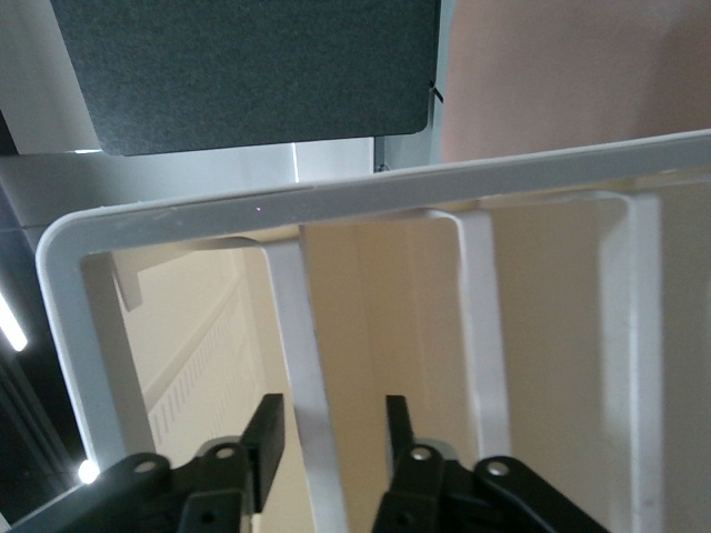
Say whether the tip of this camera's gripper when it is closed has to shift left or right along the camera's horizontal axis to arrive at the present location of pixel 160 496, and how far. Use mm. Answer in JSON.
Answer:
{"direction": "left", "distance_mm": 39}

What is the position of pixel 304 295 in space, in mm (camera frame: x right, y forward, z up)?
(-18, 143, -8)

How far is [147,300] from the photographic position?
0.176m

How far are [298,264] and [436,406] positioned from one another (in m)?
0.146

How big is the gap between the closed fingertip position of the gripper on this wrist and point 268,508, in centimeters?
13.7

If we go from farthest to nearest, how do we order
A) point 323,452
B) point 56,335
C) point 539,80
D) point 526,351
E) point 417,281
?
point 539,80 → point 417,281 → point 526,351 → point 323,452 → point 56,335

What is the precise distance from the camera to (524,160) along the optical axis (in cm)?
14.4

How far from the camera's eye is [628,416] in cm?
18.2

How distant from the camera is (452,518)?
0.107m

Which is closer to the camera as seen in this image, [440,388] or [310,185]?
[310,185]

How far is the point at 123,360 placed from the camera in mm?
143

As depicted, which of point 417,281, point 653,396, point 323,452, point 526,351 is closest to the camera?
point 323,452

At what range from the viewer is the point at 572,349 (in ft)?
0.696

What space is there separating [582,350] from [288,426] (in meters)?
0.148

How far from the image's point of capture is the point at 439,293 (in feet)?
0.668

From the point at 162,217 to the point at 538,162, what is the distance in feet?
0.403

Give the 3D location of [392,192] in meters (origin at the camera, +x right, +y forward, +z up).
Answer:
(0.011, 0.141, 0.026)

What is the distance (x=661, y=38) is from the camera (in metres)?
0.249

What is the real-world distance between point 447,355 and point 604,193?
97 millimetres

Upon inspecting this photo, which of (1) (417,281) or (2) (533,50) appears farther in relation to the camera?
(2) (533,50)

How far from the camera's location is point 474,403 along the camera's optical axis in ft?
0.540

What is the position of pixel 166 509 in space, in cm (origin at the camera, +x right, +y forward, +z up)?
(-4.7, 10.5, -5.8)

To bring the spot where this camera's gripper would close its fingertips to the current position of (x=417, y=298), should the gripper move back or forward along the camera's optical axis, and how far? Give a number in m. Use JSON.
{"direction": "forward", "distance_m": 0.092}

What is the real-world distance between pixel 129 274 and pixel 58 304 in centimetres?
3.3

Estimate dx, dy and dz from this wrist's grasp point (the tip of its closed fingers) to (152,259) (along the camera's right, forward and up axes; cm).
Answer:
(-7.9, 2.1, 6.7)

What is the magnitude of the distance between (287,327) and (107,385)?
5.8 centimetres

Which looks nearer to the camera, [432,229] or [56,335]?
[56,335]
